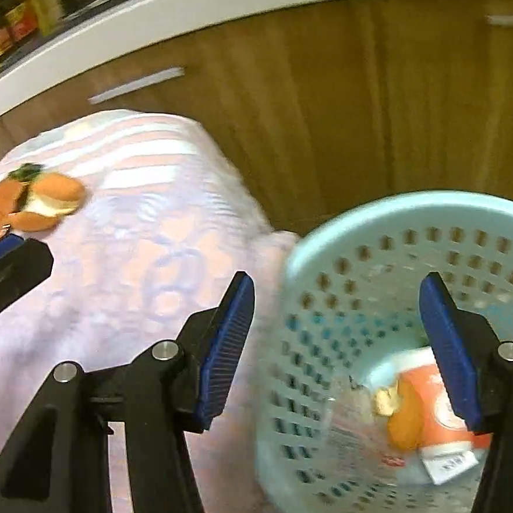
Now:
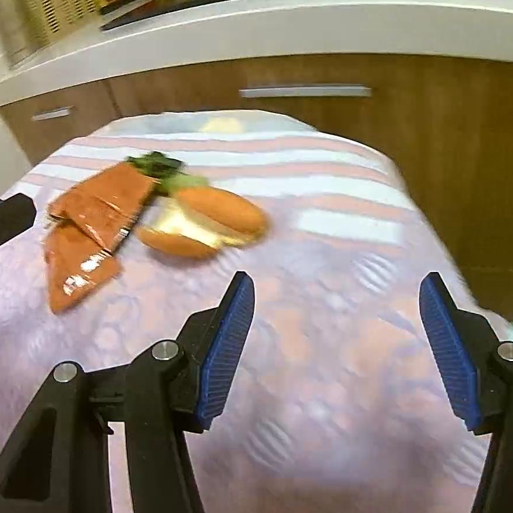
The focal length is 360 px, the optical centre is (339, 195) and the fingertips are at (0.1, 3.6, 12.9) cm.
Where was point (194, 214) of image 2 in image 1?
[44, 199]
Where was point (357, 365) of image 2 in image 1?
[129, 278]
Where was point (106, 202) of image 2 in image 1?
out of view
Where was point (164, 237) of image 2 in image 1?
[22, 219]
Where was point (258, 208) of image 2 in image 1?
[80, 181]
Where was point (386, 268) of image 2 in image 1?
[158, 201]
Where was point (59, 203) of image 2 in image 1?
out of view
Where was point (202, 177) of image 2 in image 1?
[53, 172]
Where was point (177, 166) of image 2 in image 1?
[39, 168]
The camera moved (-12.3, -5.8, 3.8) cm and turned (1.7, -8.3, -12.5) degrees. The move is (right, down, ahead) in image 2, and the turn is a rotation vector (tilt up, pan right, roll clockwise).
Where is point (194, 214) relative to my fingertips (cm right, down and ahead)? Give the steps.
Same point in image 1: (44, 199)
Lens distortion: too large to triangulate
Estimated depth ≈ 24.0 cm
Right of the camera ≈ -10.3 cm
Down from the camera ≈ 1.4 cm
Offset = (right, down, depth) − fingertips = (-10.3, 1.4, 24.0) − (0.1, 3.6, 12.9) = (-10.4, -2.2, 11.1) cm
Between the fingers? no
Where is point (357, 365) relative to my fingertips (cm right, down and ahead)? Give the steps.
Same point in image 1: (129, 278)
Lens distortion: too large to triangulate
Estimated depth ≈ 17.5 cm
Right of the camera ≈ 1.0 cm
Down from the camera ≈ 9.0 cm
Offset = (right, down, depth) − fingertips = (1.0, 9.0, 17.5) − (0.1, 3.6, 12.9) = (0.9, 5.4, 4.6) cm
Between the fingers? no
